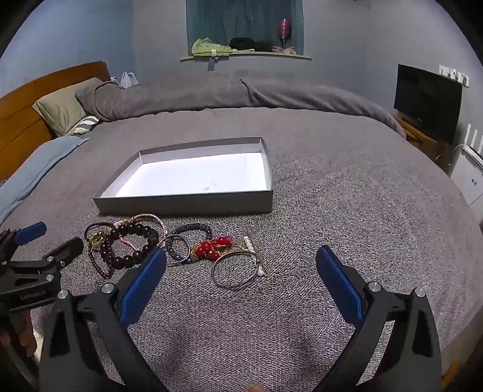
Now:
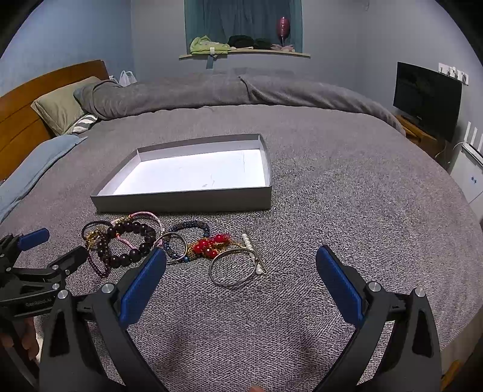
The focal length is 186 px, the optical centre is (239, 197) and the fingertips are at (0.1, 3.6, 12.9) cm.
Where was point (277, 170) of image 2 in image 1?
[278, 173]
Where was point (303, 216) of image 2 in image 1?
[304, 219]
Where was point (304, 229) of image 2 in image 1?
[304, 232]
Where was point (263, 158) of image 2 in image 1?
[264, 161]
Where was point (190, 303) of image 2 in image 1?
[193, 304]
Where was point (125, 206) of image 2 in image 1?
[128, 208]
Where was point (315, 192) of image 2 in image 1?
[315, 195]
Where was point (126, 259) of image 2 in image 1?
[129, 260]
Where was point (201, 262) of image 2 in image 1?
[204, 264]
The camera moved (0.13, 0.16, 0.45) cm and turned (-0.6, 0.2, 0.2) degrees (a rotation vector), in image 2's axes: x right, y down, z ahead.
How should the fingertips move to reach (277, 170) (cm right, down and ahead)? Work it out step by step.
Match in image 1: (278, 173)
Lens distortion: small
With the camera's turn undone = (278, 173) rotated by (0.6, -0.2, -0.2) degrees = (277, 171)
Shift in y = 171 - 170 = 1 px, too small to triangulate
Estimated depth ~ 31.4 cm
Right of the camera ~ 6.6 cm
Down from the camera ~ -4.8 cm
Offset = (right, down, depth) - fingertips = (6.6, -4.8, 31.4) - (0.1, 3.6, 12.9) = (6.5, -8.4, 18.5) cm
Would closing now pinch that exact spot? no
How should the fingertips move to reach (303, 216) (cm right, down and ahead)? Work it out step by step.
Match in image 1: (304, 219)
Lens distortion: small
With the camera's turn undone = (304, 219) rotated by (0.6, -0.2, -0.2) degrees = (303, 217)
Shift in y = 217 - 216 = 1 px, too small to triangulate
Estimated depth ~ 22.5 cm
Right of the camera ~ 8.2 cm
Down from the camera ~ 2.4 cm
Offset = (right, down, depth) - fingertips = (8.2, 2.4, 22.5) - (0.1, 3.6, 12.9) = (8.1, -1.2, 9.6) cm
Would closing now pinch that exact spot? no
